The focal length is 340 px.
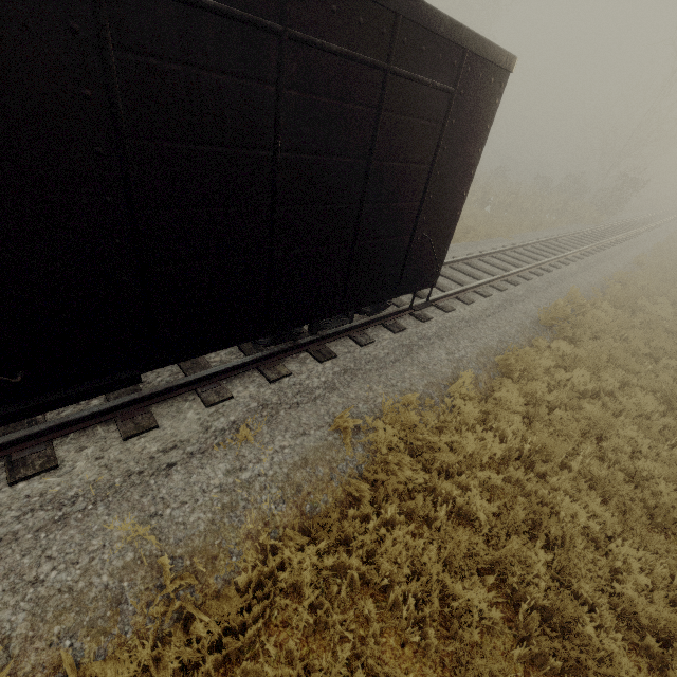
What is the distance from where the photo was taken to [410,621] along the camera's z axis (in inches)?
131

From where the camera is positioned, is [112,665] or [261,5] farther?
[112,665]

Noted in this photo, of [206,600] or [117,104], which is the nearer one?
[117,104]

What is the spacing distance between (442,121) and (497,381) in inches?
200

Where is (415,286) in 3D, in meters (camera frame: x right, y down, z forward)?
(1.45, -0.99, 6.40)

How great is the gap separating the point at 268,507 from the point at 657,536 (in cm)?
509

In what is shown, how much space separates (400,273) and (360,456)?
10.1 ft

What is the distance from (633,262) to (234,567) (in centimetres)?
2284

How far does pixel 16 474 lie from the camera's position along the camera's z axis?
357 centimetres

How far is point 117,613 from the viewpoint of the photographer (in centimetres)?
305

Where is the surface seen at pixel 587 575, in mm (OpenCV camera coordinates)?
(2955, 2817, 4016)

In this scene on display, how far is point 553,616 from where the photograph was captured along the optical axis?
3787 mm

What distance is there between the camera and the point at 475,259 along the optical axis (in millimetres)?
12664

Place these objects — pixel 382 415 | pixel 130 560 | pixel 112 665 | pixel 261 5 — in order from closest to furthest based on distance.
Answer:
pixel 261 5
pixel 112 665
pixel 130 560
pixel 382 415

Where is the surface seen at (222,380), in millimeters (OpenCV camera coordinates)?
(-1815, 655, 5305)

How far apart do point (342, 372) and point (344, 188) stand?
3.10 m

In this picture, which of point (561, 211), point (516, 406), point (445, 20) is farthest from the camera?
point (561, 211)

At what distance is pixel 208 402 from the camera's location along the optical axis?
4.81 m

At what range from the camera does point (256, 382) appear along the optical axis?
17.7ft

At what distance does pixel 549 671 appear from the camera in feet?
11.3

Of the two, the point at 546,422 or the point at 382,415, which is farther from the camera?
the point at 546,422

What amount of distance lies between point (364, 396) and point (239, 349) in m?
2.34
